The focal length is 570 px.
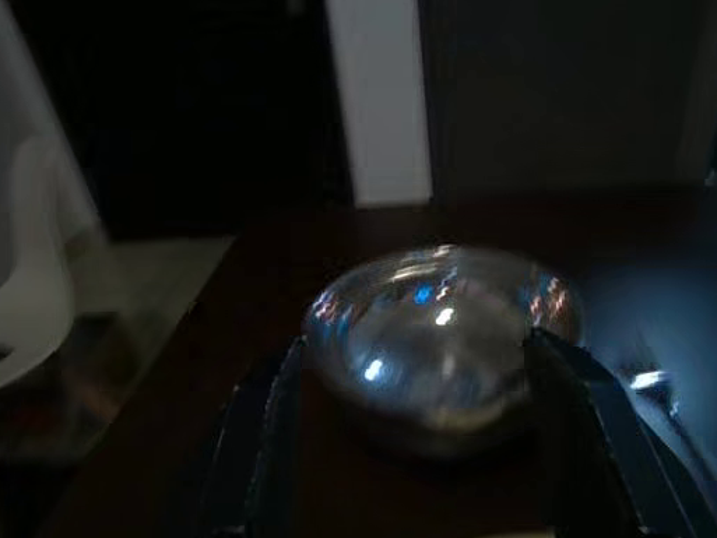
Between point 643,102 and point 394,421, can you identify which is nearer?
point 394,421

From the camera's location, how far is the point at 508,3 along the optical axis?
0.88 m

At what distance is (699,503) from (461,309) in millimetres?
323

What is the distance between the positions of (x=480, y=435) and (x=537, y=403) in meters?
0.22

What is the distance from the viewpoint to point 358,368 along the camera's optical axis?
1.134 ft

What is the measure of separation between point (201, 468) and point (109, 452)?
33.7 centimetres

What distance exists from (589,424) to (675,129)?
1022 millimetres

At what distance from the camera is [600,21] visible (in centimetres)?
87.4

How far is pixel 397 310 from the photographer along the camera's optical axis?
15.34 inches

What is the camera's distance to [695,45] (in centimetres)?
87.8

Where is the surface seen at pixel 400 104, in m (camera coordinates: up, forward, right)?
(0.273, 0.949, 0.071)

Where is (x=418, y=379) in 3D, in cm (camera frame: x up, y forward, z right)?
(-6.7, 34.5, 3.7)

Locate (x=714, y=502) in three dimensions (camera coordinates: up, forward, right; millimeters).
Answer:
(-118, 281, 180)

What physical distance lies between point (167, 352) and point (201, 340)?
2.8 cm

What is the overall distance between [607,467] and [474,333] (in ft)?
1.00

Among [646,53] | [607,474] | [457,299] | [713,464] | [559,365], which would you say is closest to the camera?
[607,474]

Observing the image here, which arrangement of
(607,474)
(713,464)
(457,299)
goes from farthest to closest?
(457,299), (713,464), (607,474)

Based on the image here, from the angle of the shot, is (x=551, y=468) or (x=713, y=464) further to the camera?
(x=713, y=464)

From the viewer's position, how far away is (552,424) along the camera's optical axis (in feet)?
0.30

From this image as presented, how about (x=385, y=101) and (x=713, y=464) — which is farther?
(x=385, y=101)

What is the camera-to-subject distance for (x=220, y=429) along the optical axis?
0.265 feet

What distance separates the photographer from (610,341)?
401 mm

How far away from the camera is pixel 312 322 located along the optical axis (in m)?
0.35
